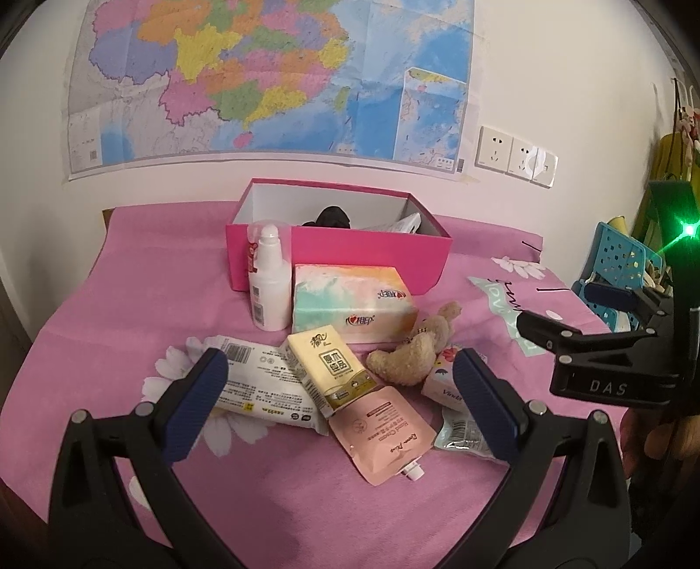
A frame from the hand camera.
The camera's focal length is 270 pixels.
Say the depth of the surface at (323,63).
Somewhere near 35.1 cm.
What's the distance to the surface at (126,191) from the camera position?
42.3 cm.
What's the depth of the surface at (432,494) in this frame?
The surface at (432,494) sits about 14.6 cm away.
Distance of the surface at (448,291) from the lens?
Close to 38.6 cm.
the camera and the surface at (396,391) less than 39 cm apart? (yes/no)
Yes
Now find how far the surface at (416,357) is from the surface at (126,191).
Close to 61.4 cm.
